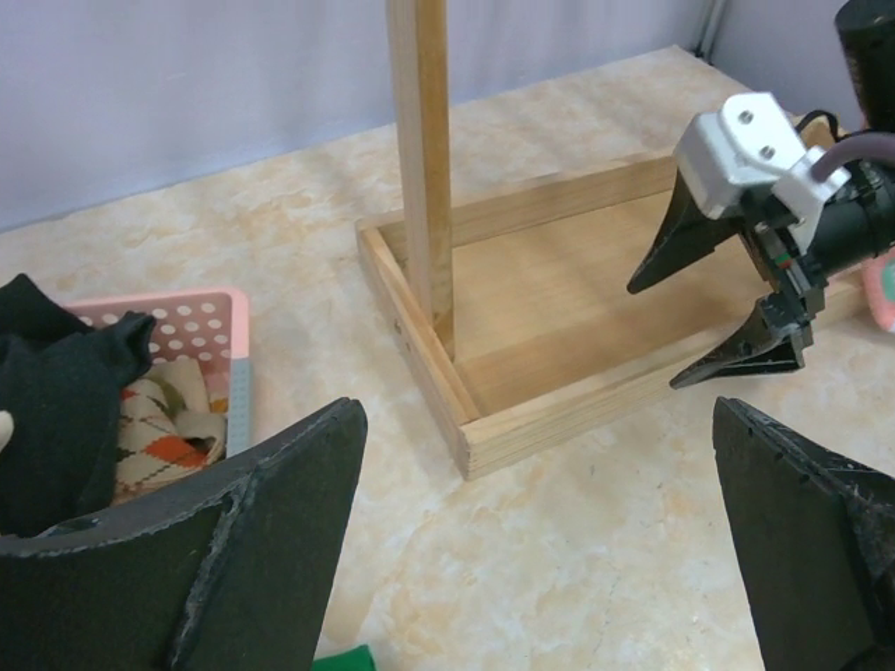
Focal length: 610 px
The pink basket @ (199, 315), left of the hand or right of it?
left
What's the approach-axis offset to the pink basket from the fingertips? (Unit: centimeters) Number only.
18.9
